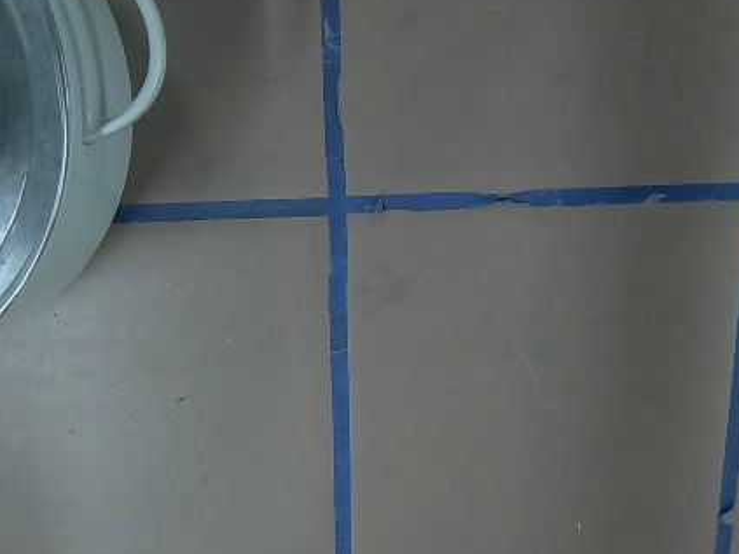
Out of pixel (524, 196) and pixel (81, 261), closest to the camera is pixel (81, 261).
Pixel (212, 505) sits 476mm from the camera.
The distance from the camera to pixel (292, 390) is 468mm.
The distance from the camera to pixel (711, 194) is 471mm.
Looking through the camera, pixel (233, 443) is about 470mm away.
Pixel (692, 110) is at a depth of 461mm.
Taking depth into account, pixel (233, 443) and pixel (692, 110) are 317mm apart.
